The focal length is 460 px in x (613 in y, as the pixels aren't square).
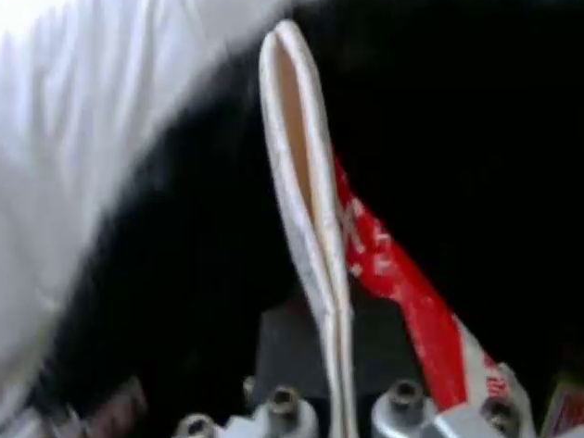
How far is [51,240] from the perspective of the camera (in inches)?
18.07

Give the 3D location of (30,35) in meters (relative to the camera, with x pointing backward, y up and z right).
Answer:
(-0.466, 0.139, -0.264)

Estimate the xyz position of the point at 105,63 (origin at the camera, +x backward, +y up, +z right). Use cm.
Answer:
(-49.0, 12.4, -19.8)

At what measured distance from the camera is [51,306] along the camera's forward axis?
0.467 meters

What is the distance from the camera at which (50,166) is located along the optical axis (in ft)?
1.507

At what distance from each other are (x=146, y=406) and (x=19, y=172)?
348mm

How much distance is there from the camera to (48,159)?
18.05 inches

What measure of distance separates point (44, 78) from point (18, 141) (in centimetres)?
5.5

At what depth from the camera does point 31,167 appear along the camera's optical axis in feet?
1.480

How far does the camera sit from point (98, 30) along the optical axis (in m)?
0.492

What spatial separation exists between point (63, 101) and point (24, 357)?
19.9 centimetres

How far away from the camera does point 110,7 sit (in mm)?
501

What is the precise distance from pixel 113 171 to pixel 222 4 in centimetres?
19.8

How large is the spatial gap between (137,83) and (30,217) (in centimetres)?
15.0

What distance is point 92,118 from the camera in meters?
0.479

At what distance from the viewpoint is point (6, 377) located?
17.58 inches

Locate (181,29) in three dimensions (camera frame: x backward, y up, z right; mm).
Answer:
(-528, 162, -126)

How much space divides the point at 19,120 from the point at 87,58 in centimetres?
8.2
